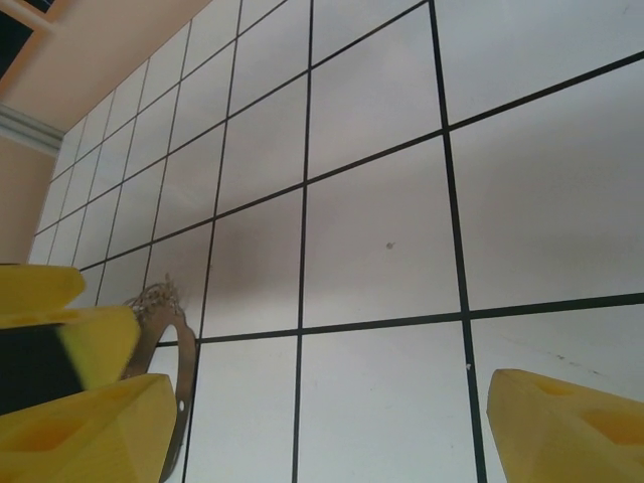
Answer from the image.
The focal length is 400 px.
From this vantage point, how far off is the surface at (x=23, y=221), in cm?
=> 69.4 centimeters
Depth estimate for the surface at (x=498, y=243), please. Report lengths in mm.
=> 179 millimeters
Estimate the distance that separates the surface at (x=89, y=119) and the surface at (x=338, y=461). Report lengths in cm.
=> 68.6 centimeters
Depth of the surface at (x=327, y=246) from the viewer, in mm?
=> 243 millimeters
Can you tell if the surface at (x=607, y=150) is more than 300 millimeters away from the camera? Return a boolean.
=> False
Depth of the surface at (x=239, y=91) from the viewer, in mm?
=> 366 millimeters
